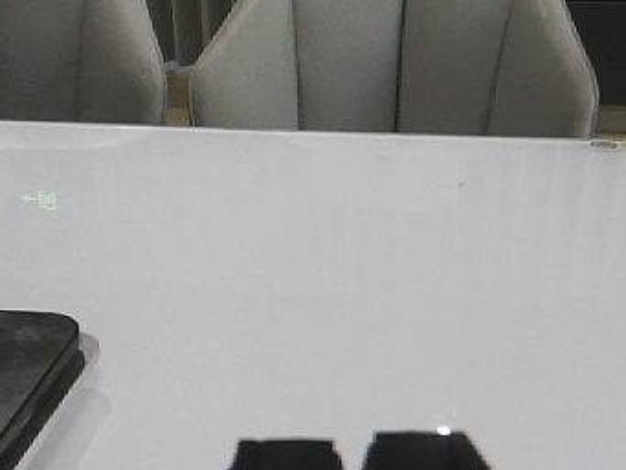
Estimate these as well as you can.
What is the distance between the camera and the surface at 386,83?
Answer: 45.7 inches
Who's farther from the camera here, the surface at 96,26 or the surface at 55,245?
Answer: The surface at 96,26
At what distance from the camera does the surface at 568,190 appear?
Answer: 29.0 inches
Is the surface at 402,206 nearer than 20 inches to the camera or not? True or false?
Answer: False
For this image, determine the depth of the surface at 327,188.
Answer: 29.4 inches
